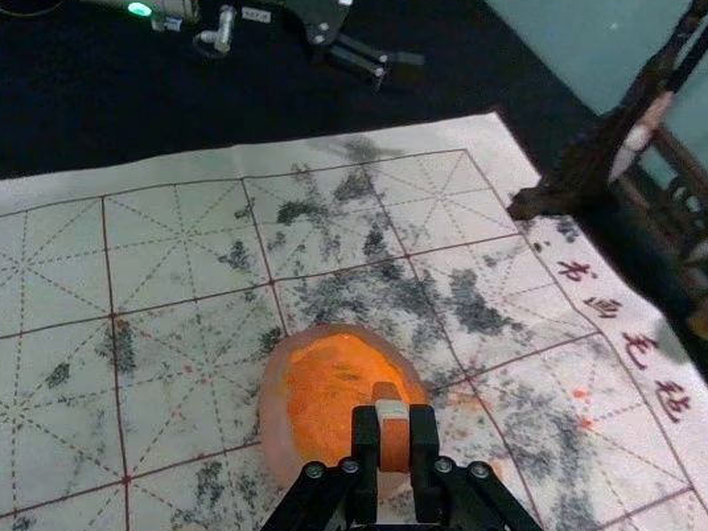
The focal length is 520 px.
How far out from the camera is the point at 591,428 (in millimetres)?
299

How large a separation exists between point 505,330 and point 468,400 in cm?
6.0

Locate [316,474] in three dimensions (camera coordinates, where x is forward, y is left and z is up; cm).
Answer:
(13.8, 1.0, -5.5)

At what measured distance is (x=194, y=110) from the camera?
1.446 feet

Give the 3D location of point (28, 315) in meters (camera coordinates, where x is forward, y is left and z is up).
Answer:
(0.313, 0.193, -0.029)

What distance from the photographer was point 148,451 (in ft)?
0.90

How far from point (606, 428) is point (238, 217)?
0.28 meters

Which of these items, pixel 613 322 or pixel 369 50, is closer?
pixel 369 50

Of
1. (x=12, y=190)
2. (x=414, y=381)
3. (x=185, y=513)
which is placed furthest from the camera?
(x=12, y=190)

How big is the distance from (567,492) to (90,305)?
29.6 centimetres

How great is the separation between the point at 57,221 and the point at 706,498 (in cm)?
43.6

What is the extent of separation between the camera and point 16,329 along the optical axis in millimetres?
306

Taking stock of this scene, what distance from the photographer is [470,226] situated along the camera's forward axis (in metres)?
0.40

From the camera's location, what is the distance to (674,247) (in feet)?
1.06

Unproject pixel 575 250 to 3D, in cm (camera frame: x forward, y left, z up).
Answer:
(39.3, -17.0, 1.2)

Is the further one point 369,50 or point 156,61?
point 156,61

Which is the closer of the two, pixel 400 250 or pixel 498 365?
pixel 498 365

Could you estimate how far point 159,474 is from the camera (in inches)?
10.54

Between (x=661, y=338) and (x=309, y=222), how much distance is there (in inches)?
9.99

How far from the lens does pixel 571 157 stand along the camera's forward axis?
0.37m

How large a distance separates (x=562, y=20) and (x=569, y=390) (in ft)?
1.33

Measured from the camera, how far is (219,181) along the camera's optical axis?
39.4 cm

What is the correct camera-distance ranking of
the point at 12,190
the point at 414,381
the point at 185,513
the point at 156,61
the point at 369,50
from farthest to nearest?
1. the point at 156,61
2. the point at 12,190
3. the point at 369,50
4. the point at 414,381
5. the point at 185,513
